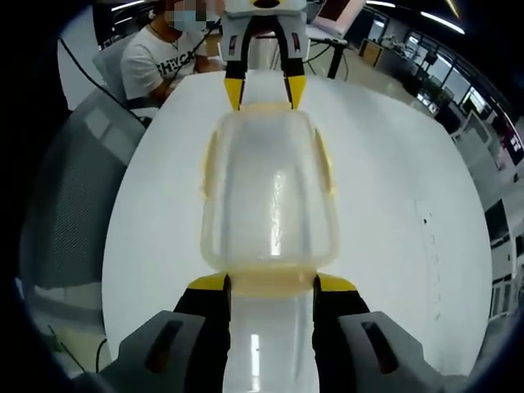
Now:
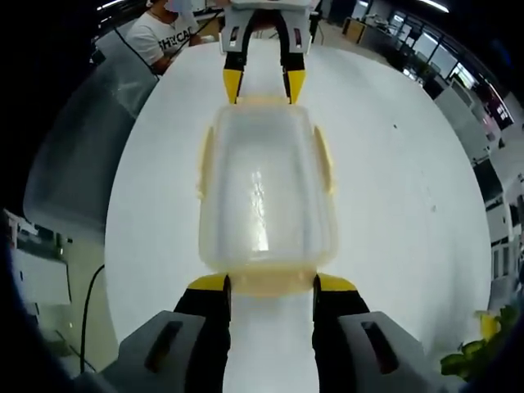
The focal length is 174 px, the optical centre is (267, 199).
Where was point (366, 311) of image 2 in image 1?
on the gripper
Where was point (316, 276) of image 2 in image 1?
on the gripper
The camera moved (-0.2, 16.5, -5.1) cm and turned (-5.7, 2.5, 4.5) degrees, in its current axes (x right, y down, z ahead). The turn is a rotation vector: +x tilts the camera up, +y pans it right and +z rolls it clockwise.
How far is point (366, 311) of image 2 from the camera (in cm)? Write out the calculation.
Same point in image 1: it moves with the camera, so can't triangulate
Depth by eye ≈ 5.9 cm
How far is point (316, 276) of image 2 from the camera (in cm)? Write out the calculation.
Same point in image 1: it moves with the camera, so can't triangulate
Depth by eye ≈ 10.4 cm
